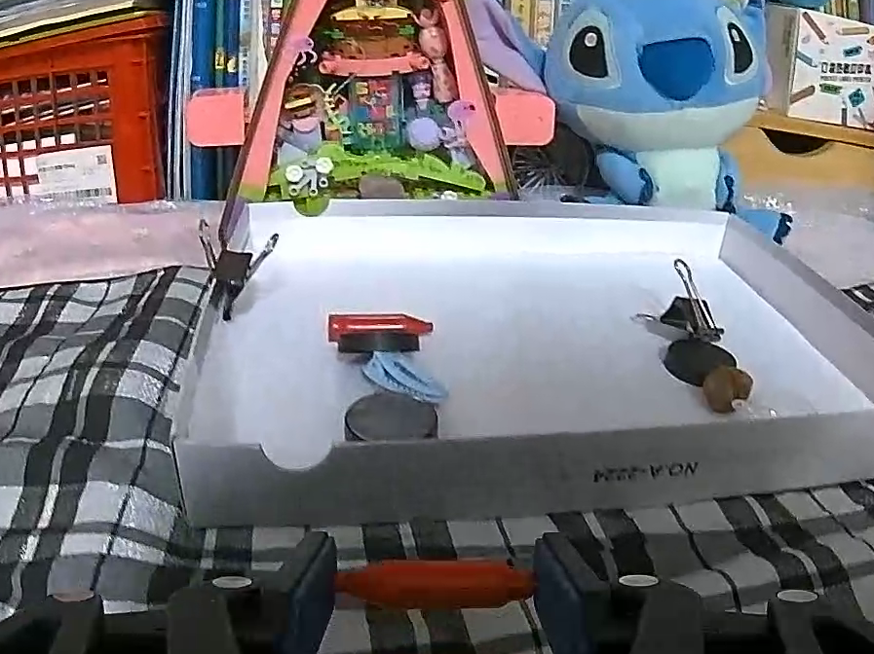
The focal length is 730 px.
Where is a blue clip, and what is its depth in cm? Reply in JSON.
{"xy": [403, 376], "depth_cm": 27.7}
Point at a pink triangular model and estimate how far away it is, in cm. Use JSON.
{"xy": [372, 54], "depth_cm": 38.8}
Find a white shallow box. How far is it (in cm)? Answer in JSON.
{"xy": [543, 468], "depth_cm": 22.0}
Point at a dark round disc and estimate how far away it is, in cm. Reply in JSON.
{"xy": [392, 421], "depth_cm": 25.5}
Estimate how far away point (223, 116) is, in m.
0.42
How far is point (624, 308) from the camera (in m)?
0.36
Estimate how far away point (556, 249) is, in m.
0.42
